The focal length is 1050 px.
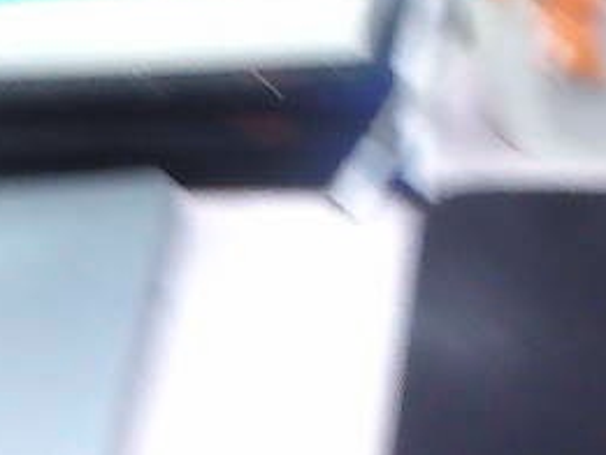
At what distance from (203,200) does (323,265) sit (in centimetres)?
6.8

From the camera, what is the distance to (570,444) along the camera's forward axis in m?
0.305

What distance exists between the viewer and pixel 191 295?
37.5cm

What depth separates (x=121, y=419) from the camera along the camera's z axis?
31.2 cm

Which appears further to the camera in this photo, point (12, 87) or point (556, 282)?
point (12, 87)

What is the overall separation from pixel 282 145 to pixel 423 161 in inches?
2.14

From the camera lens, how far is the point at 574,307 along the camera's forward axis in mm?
349

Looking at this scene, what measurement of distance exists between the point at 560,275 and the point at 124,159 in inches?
6.82

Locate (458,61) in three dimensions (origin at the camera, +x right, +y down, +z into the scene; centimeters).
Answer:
(7.1, -7.7, 49.6)

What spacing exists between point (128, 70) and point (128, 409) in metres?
0.170

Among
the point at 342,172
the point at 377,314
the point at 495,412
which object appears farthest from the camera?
the point at 342,172

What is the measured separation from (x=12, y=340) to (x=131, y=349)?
0.042 m

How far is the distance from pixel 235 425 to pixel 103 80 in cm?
17.4

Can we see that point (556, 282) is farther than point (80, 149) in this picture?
No

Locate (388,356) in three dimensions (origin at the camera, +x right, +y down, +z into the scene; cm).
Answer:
(2.6, 4.0, 34.1)

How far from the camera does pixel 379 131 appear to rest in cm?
40.7

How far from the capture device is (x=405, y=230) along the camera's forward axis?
39.6 cm

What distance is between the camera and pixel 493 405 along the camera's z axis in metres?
0.319

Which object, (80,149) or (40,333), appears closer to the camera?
(40,333)

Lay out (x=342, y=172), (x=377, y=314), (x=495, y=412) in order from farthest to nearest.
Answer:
(x=342, y=172)
(x=377, y=314)
(x=495, y=412)

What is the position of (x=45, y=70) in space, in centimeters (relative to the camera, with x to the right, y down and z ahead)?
(-11.1, -6.7, 44.3)

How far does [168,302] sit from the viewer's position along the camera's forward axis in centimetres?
37.3

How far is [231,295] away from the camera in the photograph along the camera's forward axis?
37.3cm
